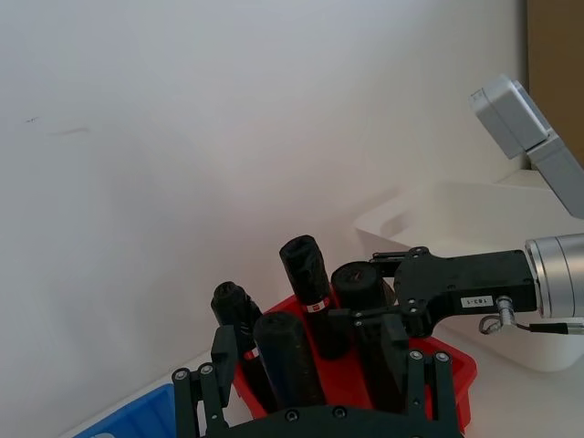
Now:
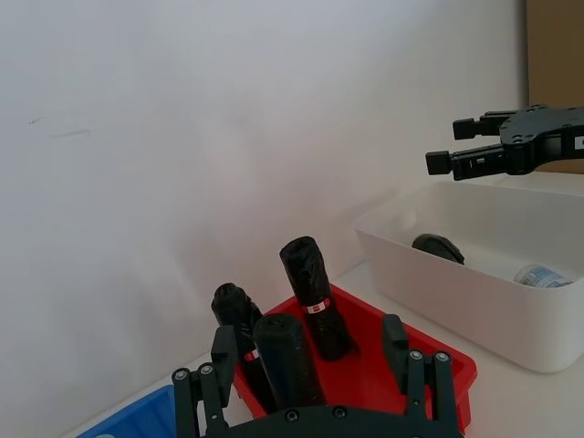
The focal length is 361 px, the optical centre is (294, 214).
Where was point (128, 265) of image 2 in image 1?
[127, 264]
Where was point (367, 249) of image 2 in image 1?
[367, 248]
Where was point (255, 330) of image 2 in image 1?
[256, 328]
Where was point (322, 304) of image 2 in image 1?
[322, 303]
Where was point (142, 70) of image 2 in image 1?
[142, 68]
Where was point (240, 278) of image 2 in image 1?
[240, 277]
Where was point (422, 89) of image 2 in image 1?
[423, 88]
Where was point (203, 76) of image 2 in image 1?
[203, 73]
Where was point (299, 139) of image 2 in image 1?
[300, 137]
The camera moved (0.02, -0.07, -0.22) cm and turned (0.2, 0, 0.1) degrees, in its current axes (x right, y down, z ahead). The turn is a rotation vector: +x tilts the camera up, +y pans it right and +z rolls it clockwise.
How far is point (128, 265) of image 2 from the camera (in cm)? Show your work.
Same point in image 1: (127, 264)
Lens distortion: small
With the camera's turn undone = (127, 264) rotated by (-0.2, 0, -0.1) degrees = (127, 266)
Parallax in x = 127 - 128 = -1 px, too small to triangulate
Estimated depth ≈ 46.7 cm
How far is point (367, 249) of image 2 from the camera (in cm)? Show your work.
Same point in image 1: (367, 248)
Lens distortion: small
With the camera's turn undone = (367, 248) rotated by (-0.2, 0, -0.1) degrees = (367, 249)
Parallax in x = 367 - 367 = 0 px, too small to triangulate
Estimated depth ≈ 52.3 cm
